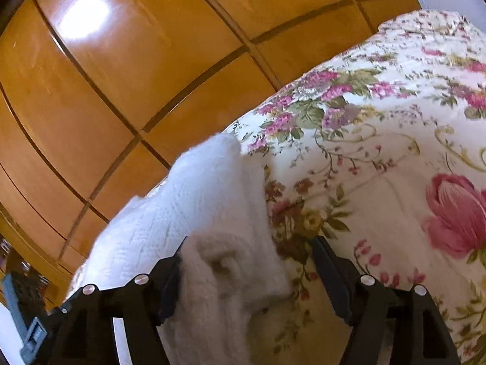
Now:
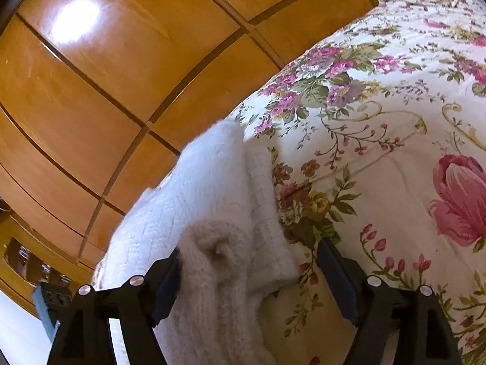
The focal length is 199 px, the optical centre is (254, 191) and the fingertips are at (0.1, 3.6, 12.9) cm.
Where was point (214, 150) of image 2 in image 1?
[214, 162]
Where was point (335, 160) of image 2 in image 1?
[329, 179]
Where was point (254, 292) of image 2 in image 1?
[245, 307]
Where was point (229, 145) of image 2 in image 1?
[229, 159]
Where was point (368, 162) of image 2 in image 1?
[362, 181]
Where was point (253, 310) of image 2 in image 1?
[244, 325]
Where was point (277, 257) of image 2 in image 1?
[270, 273]
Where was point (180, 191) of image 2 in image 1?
[175, 202]
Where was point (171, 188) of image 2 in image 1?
[163, 198]
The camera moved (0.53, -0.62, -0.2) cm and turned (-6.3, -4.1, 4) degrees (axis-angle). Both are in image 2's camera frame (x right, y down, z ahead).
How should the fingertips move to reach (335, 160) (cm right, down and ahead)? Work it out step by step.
Match in image 1: (329, 179)
Lens distortion: too large to triangulate
Estimated depth ≈ 14.7 cm
Right of the camera ≈ 6.4 cm
Down from the camera ≈ -2.5 cm
Offset = (right, down, depth) − fingertips = (6.4, -2.5, 14.7) − (0.1, 3.6, 12.9) = (6.3, -6.1, 1.8) cm
Would closing now pinch that exact spot? no
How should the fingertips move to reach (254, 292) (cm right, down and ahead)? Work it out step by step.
Match in image 1: (245, 307)
Lens distortion: too large to triangulate
Estimated depth ≈ 11.5 cm
Right of the camera ≈ 0.0 cm
Down from the camera ≈ 6.4 cm
Offset = (right, down, depth) − fingertips = (0.0, 6.4, 11.5) − (0.1, 3.6, 12.9) = (-0.1, 2.8, -1.4) cm
Would closing now pinch that exact spot? no
